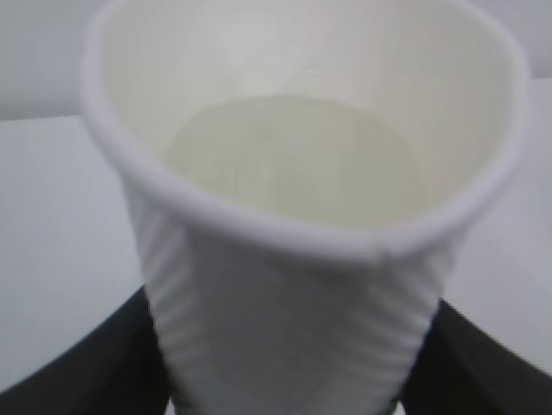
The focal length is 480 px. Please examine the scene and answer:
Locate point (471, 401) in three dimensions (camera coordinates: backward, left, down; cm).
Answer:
(-7.7, -3.0, 3.0)

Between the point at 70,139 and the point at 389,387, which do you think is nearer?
the point at 389,387

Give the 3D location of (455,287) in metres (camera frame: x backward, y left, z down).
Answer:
(-0.251, -0.092, 0.041)

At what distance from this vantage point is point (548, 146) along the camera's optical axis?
0.34 metres

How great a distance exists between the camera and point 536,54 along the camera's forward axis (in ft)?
1.37

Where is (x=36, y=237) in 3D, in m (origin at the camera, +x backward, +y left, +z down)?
(-0.279, 0.137, 0.017)

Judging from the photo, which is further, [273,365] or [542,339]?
[542,339]

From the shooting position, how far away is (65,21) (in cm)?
33.2

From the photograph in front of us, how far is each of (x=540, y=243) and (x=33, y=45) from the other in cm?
35.5

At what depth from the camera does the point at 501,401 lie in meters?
0.07

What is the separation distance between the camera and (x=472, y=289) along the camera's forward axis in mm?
250

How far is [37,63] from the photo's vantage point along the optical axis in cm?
35.2

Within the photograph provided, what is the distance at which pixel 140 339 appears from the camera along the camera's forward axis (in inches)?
3.67

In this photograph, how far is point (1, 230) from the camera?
284 millimetres

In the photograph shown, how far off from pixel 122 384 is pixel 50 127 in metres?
0.33

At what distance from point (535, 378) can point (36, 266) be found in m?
0.25

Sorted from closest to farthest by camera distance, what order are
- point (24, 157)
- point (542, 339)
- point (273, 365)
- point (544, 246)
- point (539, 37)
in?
point (273, 365) < point (542, 339) < point (544, 246) < point (24, 157) < point (539, 37)

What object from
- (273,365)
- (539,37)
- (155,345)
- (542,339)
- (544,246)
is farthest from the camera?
(539,37)

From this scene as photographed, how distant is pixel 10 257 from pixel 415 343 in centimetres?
24.2

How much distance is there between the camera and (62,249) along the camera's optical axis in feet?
0.89

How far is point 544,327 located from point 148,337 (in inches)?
8.15

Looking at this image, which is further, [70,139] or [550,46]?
[550,46]

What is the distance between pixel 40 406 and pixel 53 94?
0.35m
